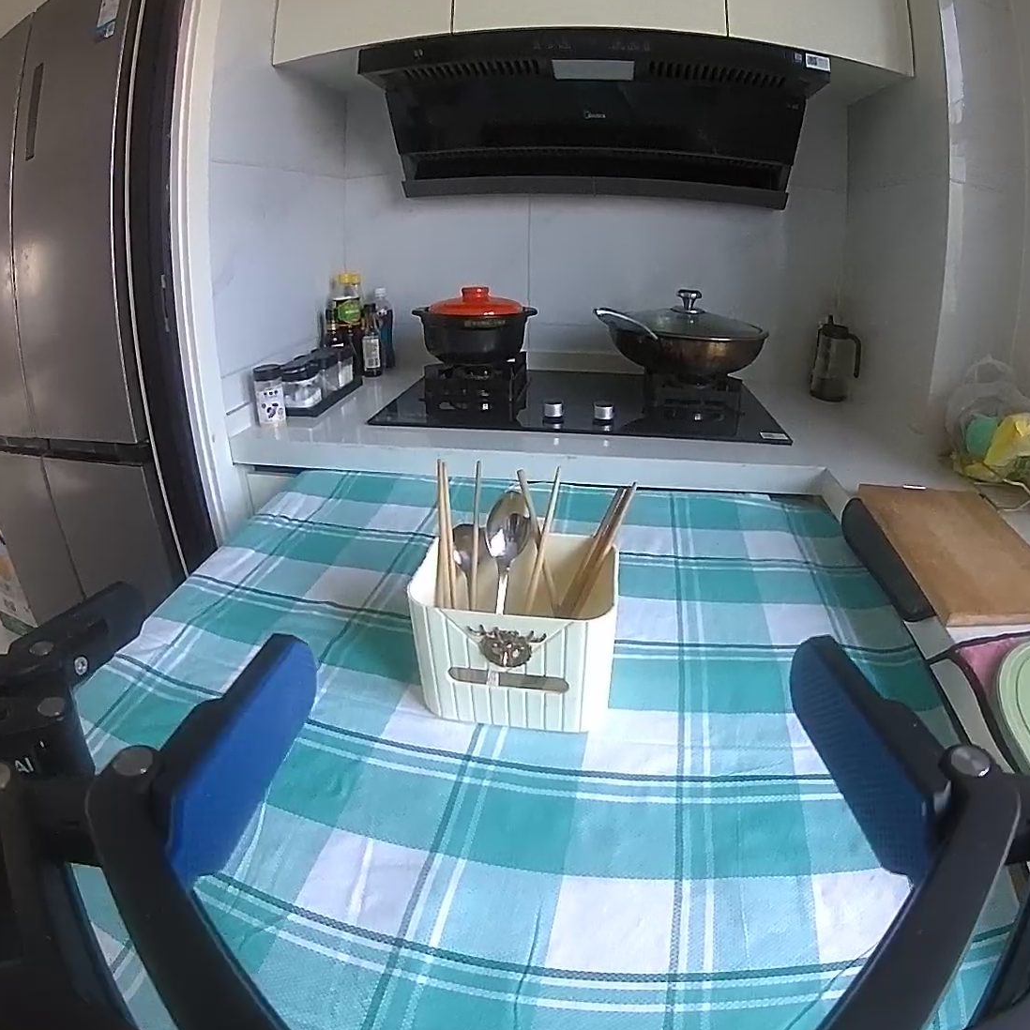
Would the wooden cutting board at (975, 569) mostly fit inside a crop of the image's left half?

no

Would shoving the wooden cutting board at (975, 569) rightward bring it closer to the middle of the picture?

no

